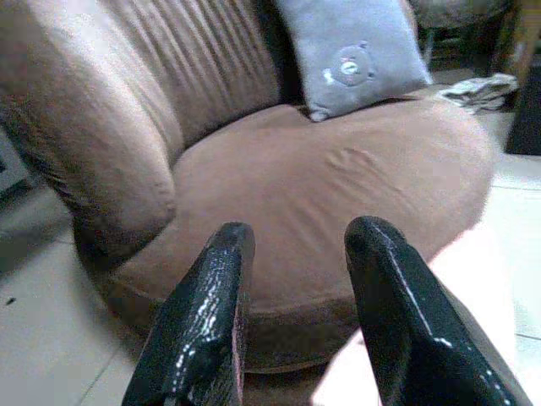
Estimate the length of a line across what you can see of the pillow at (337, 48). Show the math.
Physical span ≈ 23.6 cm
Endpoints: (298, 60), (410, 27)
Apparent span = √((410 − 298)² + (60 − 27)²) = 117 px
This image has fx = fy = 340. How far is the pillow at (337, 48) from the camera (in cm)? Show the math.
Distance = focal length × physical span ÷ apparent span = 340 × 23.6 ÷ 117 = 68.6 cm
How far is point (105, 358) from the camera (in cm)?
73.5
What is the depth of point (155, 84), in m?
0.609
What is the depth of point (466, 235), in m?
0.412
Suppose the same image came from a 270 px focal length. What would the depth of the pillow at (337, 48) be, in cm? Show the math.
Distance = focal length × physical span ÷ apparent span = 270 × 23.6 ÷ 117 = 54.5 cm
